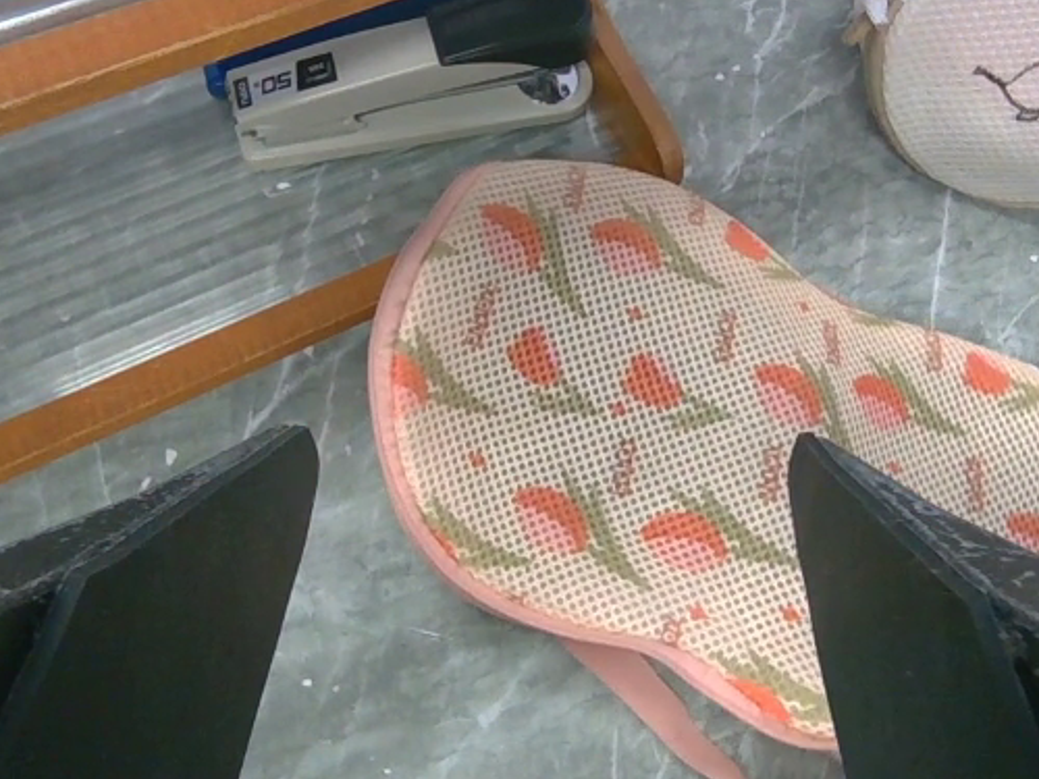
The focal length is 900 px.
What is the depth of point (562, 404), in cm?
33.0
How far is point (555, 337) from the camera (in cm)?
33.1
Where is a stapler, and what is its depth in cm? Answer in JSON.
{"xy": [414, 69], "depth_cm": 34.6}
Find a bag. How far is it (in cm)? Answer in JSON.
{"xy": [707, 393], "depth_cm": 34.0}
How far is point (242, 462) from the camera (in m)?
0.12
